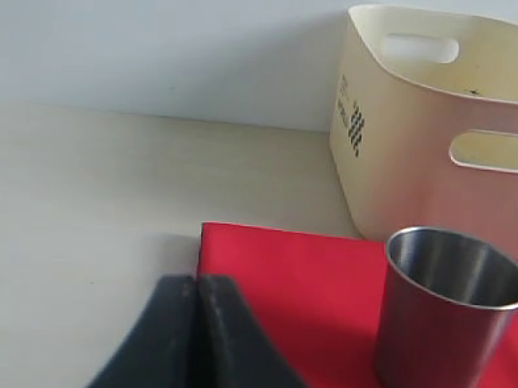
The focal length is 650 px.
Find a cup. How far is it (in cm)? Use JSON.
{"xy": [442, 324], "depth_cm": 33.0}
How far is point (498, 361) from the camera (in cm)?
39.9
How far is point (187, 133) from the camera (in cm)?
67.5
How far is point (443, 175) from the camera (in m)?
0.465
